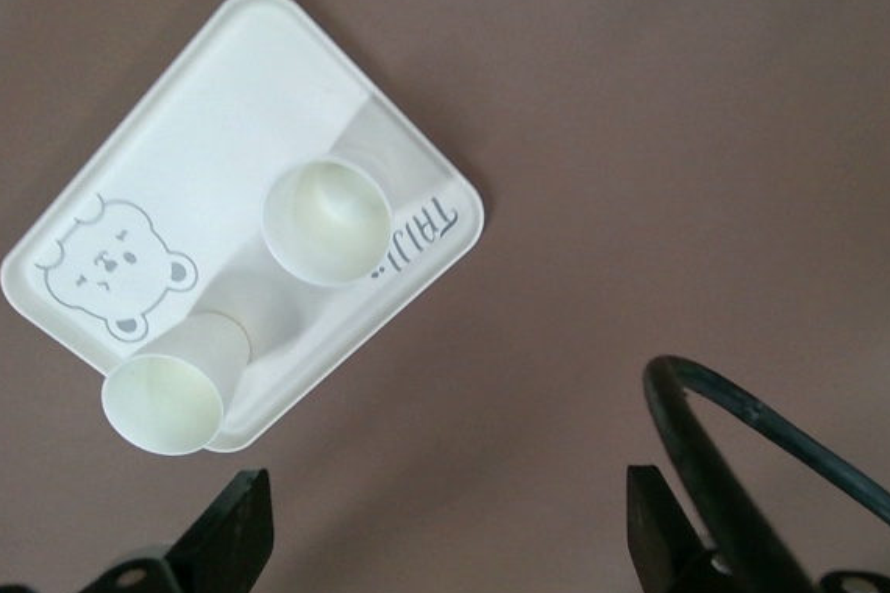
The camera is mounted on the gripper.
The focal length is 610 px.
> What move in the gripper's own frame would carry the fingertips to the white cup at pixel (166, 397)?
Left: 210 millimetres, down: 68 millimetres, forward: 249 millimetres.
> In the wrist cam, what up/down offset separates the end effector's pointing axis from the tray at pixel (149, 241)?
Up: 38 millimetres.
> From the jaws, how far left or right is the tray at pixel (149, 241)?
Left: 231 millimetres.
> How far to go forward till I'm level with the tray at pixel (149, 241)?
279 millimetres.
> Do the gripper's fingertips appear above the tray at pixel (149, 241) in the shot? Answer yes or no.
No.
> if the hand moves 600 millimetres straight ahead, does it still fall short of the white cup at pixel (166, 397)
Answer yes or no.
No.
